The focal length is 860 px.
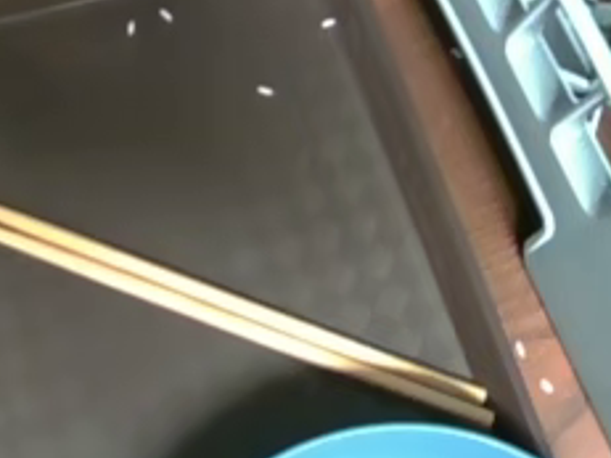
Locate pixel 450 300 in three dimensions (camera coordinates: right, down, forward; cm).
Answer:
(6.1, 3.0, 36.3)

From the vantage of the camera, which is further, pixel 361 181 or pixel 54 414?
pixel 361 181

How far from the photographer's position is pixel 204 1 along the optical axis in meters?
0.375

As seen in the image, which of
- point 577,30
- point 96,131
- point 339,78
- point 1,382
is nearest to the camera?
point 577,30

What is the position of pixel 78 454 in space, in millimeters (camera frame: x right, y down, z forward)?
(-85, 84, 323)

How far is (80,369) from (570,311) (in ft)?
0.653

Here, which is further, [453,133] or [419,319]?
[453,133]

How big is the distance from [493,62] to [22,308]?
0.210m

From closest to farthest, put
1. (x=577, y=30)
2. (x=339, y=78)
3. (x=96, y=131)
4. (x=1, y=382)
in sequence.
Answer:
(x=577, y=30) < (x=1, y=382) < (x=96, y=131) < (x=339, y=78)

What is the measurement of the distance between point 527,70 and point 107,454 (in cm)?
21.8

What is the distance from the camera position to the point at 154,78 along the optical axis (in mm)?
363

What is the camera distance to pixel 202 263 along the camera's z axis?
34.8cm

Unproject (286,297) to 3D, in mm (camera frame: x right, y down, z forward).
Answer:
(-8, 28, 352)

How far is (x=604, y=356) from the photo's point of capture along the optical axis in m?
0.348

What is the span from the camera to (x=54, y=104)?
0.352 metres

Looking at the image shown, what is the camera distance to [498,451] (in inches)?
12.34

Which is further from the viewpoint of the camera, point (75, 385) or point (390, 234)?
point (390, 234)

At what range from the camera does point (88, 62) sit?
1.177 feet

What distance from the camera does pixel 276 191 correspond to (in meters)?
0.361

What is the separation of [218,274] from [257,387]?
0.048m

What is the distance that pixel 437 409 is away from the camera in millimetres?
352

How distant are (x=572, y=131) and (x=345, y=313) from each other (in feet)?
0.377

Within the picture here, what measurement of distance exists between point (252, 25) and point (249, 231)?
0.307 ft
